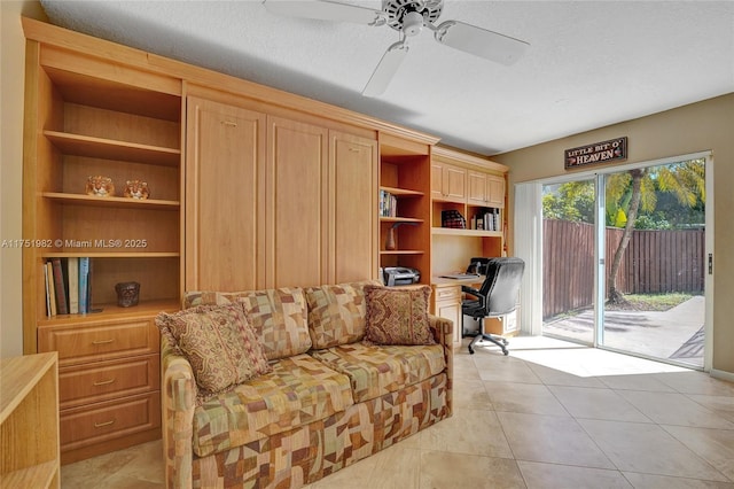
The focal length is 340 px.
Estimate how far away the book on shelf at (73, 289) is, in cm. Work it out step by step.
Endpoints: (72, 257), (72, 314)
True span: about 33.9 cm
Apparent span = 314 - 257 = 57 px
Depth = focal length * true span / apparent span = 340 * 33.9 / 57 = 202.2 cm
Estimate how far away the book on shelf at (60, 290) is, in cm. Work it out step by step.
Endpoints: (56, 258), (63, 314)
True span: about 33.1 cm
Apparent span = sqrt((63 - 56)^2 + (314 - 258)^2) = 56 px
Depth = focal length * true span / apparent span = 340 * 33.1 / 56 = 201.0 cm
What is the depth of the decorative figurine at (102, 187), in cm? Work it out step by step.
Endpoints: (86, 186), (114, 186)
True span: about 17.5 cm
Apparent span = 114 - 86 = 28 px
Depth = focal length * true span / apparent span = 340 * 17.5 / 28 = 212.5 cm
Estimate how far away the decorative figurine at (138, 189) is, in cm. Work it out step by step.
Endpoints: (124, 190), (149, 190)
True span: about 17.0 cm
Apparent span = 149 - 124 = 25 px
Depth = focal length * true span / apparent span = 340 * 17.0 / 25 = 231.2 cm
